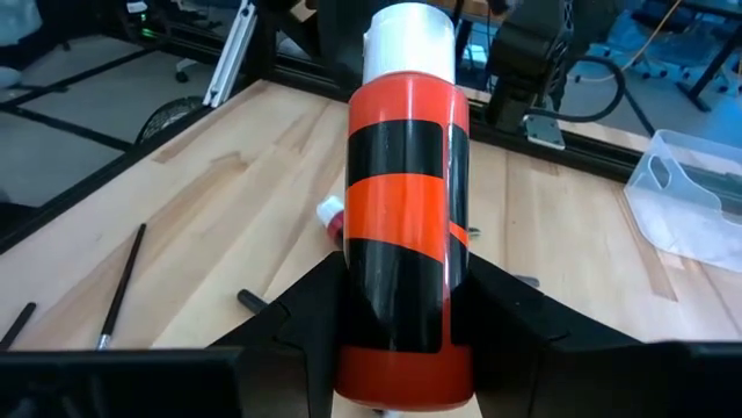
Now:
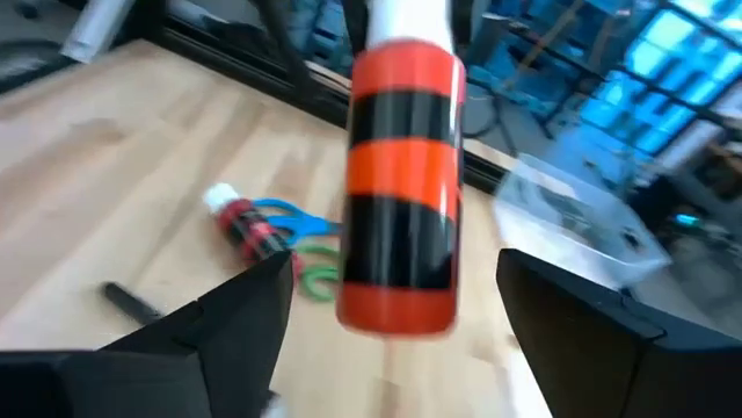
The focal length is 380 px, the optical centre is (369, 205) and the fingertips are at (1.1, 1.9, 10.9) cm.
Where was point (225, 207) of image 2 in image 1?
[335, 218]
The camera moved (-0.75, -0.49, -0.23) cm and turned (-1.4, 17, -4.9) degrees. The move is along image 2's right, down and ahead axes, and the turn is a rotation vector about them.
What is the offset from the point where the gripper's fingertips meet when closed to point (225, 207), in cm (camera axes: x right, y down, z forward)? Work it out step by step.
Same point in image 1: (335, 218)
Lens distortion: small
With the camera's turn undone = (335, 218) rotated by (1.4, -17, 4.9) degrees = (214, 201)
Parallax in x = 214 - 225 = -11 px
Pixels from centre = 214 - 369 = -155 px
Depth = (focal length * move right - pixels from centre * move ahead) / parallax = (380 * (-0.75) - (-155) * (-0.23)) / (-11) = (-285 - 35.65) / (-11) = -320.65 / (-11) = 29.1 cm
Right of the camera = (x - centre x) * depth / focal length = (225 - 369) * 29.1 / 380 = -11.0 cm
Down from the camera = (y - centre y) * depth / focal length = (207 - 205) * 29.1 / 380 = 0.2 cm
From the fingertips = (right, down, depth) - fingertips = (-11.0, 0.2, 29.1) - (1.1, 1.9, 10.9) = (-12.1, -1.7, 18.2) cm
Between the fingers? no
